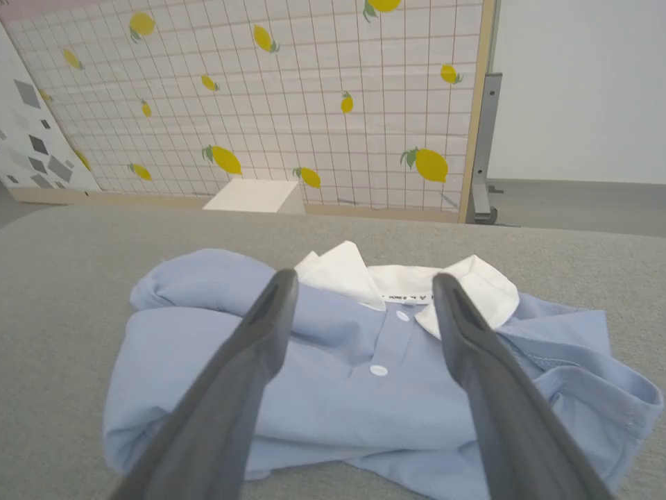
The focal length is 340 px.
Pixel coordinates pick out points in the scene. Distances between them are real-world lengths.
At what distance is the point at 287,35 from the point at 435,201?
0.531 meters

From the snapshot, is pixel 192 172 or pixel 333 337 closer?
pixel 333 337

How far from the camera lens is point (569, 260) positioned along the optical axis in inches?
12.86

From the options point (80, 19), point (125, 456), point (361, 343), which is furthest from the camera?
point (80, 19)

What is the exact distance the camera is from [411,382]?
215mm

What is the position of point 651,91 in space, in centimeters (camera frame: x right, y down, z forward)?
(75.0, -37.5, 73.7)

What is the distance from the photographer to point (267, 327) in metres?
0.084

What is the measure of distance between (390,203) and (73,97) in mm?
992

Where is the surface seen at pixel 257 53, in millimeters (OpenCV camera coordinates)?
(-175, -456, 797)

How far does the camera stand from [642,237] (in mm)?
349

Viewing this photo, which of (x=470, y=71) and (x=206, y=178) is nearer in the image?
(x=470, y=71)

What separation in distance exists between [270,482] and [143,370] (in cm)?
10.4

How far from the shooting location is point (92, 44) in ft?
2.952

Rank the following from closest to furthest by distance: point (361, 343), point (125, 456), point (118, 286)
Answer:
point (125, 456) < point (361, 343) < point (118, 286)

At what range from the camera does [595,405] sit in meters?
0.169

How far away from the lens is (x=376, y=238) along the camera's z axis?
391 millimetres

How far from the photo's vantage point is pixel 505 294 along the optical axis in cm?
25.7

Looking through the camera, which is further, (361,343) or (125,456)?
(361,343)

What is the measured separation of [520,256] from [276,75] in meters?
0.716

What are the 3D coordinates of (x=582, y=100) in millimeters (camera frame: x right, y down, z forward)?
(615, -369, 793)

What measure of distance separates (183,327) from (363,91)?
0.702 meters

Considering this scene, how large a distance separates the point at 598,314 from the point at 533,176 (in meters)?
0.837

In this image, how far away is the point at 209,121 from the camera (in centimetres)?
95.1
